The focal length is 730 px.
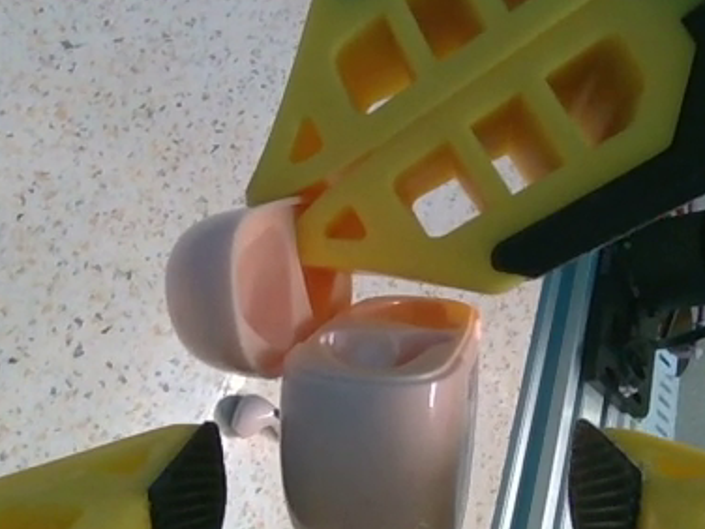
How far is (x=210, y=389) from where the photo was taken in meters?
0.286

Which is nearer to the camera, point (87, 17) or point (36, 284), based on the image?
point (36, 284)

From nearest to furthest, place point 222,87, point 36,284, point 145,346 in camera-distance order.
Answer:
1. point 36,284
2. point 145,346
3. point 222,87

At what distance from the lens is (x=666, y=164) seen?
3.10 inches

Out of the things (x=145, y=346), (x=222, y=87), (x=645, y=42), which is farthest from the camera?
(x=222, y=87)

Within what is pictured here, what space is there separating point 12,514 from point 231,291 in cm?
3.0

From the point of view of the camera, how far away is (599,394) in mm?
463

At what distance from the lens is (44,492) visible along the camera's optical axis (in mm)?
77

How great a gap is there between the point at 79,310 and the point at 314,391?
0.651 ft

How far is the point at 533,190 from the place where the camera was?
0.087 m

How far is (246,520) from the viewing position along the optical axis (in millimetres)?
288

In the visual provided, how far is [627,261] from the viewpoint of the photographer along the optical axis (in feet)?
1.580

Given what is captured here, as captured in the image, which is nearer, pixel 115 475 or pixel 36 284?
pixel 115 475

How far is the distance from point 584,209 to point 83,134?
224 millimetres

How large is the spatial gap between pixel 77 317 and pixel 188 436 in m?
0.186

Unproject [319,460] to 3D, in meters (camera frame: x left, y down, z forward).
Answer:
(0.003, 0.021, 0.081)

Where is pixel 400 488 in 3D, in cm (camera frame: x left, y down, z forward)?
(-0.5, 2.4, 8.0)

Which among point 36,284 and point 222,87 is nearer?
point 36,284

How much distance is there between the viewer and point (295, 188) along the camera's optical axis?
101 mm

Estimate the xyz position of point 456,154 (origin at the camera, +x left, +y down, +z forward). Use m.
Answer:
(-0.013, -0.014, 0.091)

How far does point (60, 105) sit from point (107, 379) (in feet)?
0.323

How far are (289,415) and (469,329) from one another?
2.5 centimetres

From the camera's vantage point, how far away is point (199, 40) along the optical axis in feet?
0.998
